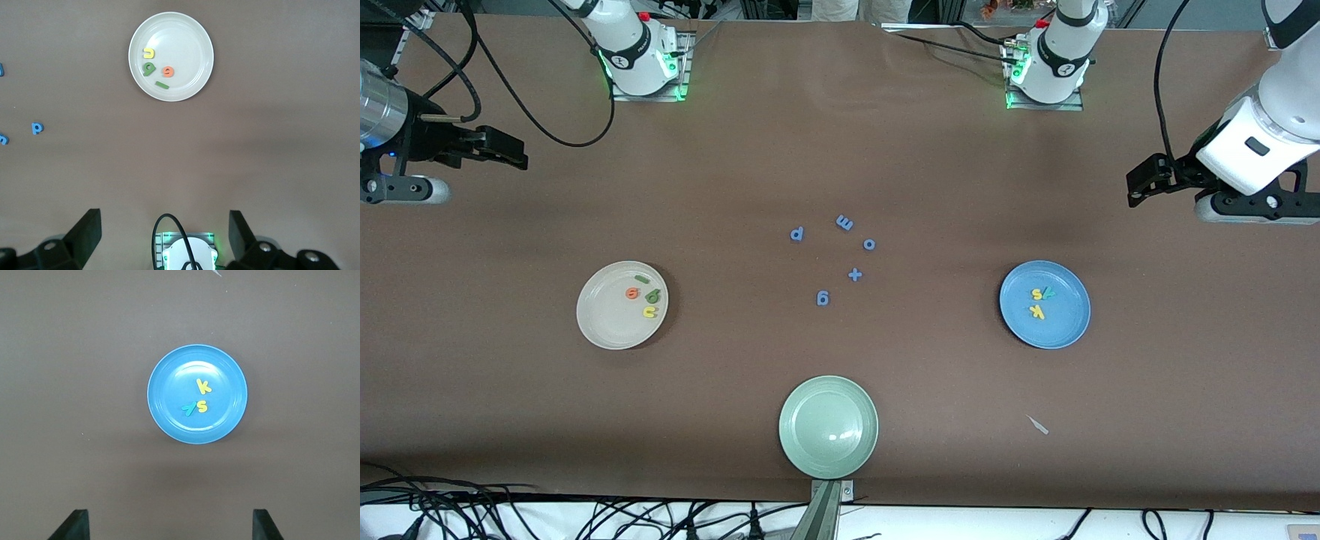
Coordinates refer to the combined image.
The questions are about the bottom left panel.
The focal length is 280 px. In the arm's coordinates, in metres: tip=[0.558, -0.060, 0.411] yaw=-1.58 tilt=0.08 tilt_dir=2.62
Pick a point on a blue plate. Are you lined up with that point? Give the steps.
Blue plate: pixel (169, 375)
Spot straight below the gripper: (192, 409)
Offset right in the picture ≈ -0.044 m
Offset up in the picture ≈ 0.071 m
Picture right, in the arm's axes = (cos(yaw), sin(yaw)) = (cos(-1.58), sin(-1.58)) = (-0.009, -1.000)
Picture up, in the arm's axes = (-sin(yaw), cos(yaw)) = (1.000, -0.009)
Move = offset right × picture right + offset up × picture up = -0.044 × (-0.009, -1.000) + 0.071 × (1.000, -0.009) = (0.071, 0.043) m
Target = tip + move = (0.558, -0.060) + (0.071, 0.043) = (0.629, -0.017) m
Length of the move = √(0.071² + 0.043²) = 0.083 m
Lined up (within 0.02 m)? 0.083 ≥ 0.02, so no
